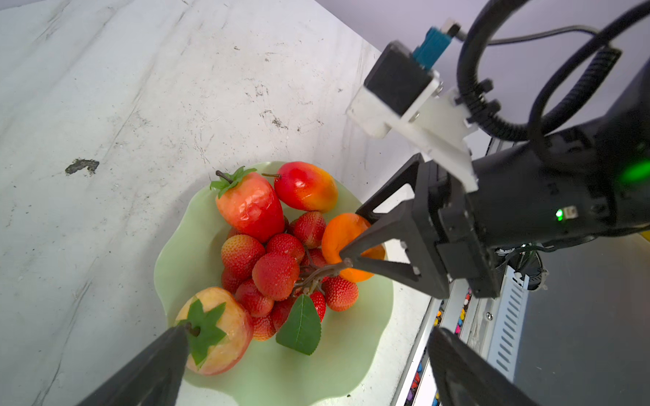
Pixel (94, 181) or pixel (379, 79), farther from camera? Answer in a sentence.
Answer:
Pixel (94, 181) is deeper.
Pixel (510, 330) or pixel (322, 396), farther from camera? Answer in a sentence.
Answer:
Pixel (510, 330) is deeper.
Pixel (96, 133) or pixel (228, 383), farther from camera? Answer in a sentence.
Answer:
Pixel (96, 133) is deeper.
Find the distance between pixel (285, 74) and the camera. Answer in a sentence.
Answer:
I'd estimate 44.5 centimeters.
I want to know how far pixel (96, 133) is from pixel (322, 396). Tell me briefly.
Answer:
Best guess: 37.8 centimeters.
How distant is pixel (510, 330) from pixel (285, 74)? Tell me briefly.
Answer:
About 51.5 centimeters apart.
